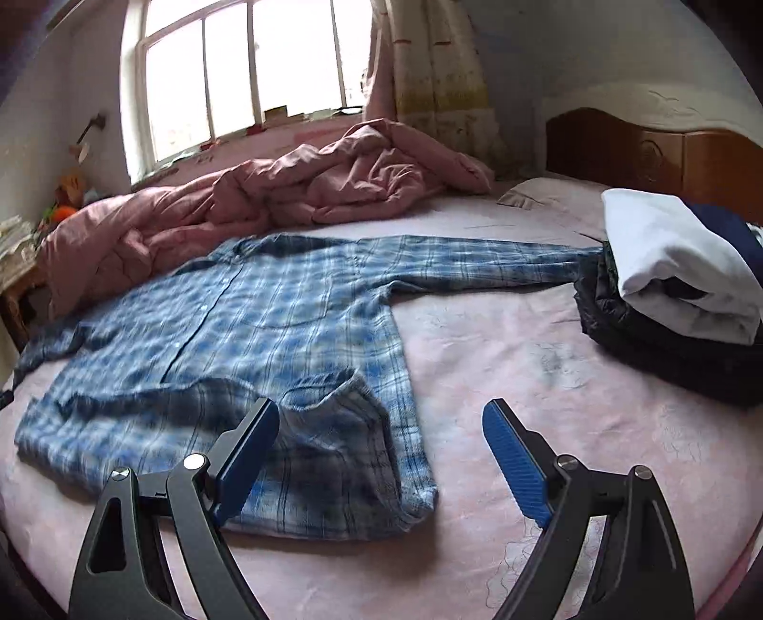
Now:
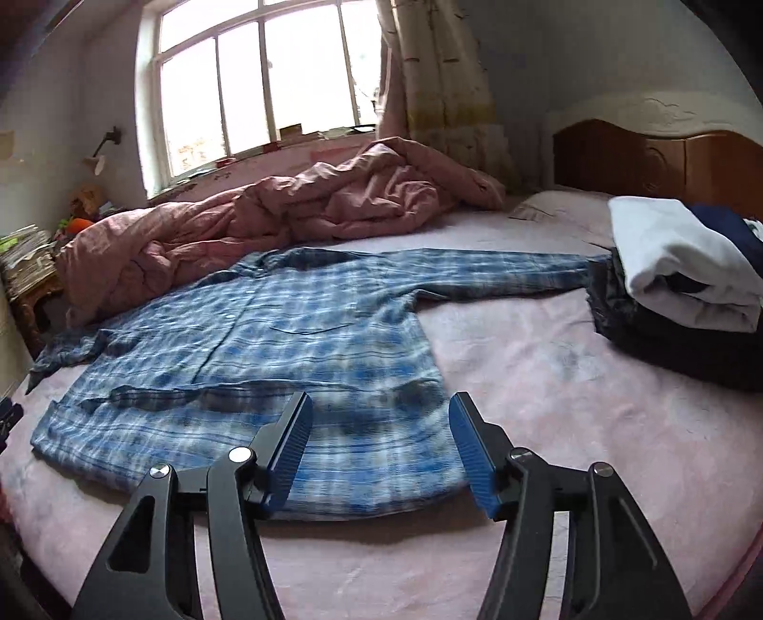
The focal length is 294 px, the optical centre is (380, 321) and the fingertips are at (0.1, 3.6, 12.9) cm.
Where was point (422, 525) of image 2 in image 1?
[376, 552]
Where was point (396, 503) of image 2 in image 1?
[351, 528]
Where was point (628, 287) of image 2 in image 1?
[621, 289]
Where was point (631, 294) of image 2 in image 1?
[624, 296]
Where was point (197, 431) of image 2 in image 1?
[163, 434]
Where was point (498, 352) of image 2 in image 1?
[477, 352]
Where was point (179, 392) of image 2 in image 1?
[148, 392]
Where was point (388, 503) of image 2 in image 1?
[343, 528]
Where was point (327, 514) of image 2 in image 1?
[283, 532]
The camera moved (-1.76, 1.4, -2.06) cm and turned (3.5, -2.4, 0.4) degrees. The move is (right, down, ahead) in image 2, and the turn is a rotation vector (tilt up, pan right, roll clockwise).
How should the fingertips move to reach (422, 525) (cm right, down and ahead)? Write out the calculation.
In image 1: (376, 552)
Lens distortion: too large to triangulate
Depth by eye ≈ 14.2 cm
Right of the camera ≈ 2.5 cm
Down from the camera ≈ 12.1 cm
Offset = (right, down, depth) − fingertips = (2.5, 12.1, 14.2) − (0.1, 3.6, 12.9) = (2.4, 8.5, 1.3) cm
Is that point where the fingertips would close? no
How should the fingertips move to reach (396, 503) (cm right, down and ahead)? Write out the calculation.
In image 1: (351, 528)
Lens distortion: too large to triangulate
Depth by eye ≈ 14.7 cm
Right of the camera ≈ 1.0 cm
Down from the camera ≈ 10.6 cm
Offset = (right, down, depth) − fingertips = (1.0, 10.6, 14.7) − (0.1, 3.6, 12.9) = (0.9, 7.0, 1.8) cm
Is that point where the fingertips would close? no
